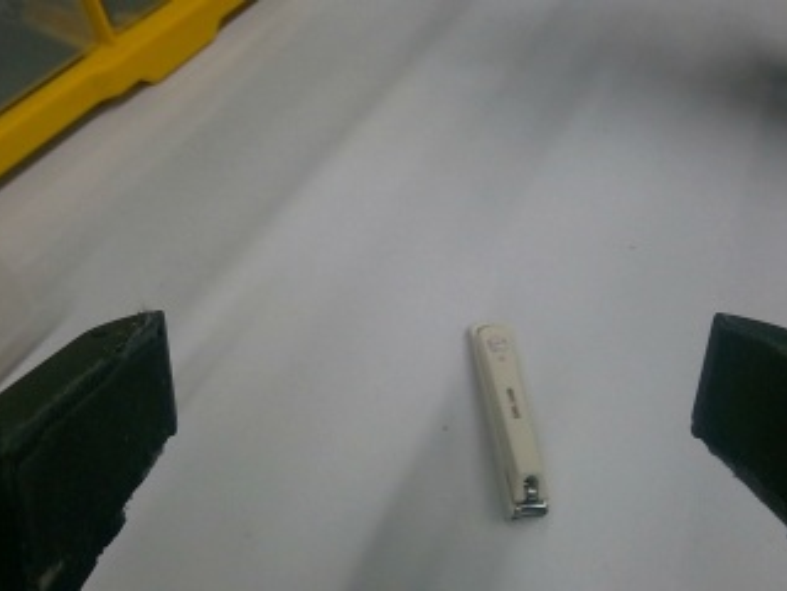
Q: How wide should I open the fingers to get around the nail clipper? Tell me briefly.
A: Roughly 13 millimeters.
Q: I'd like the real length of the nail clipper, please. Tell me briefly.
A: Maybe 70 millimeters.
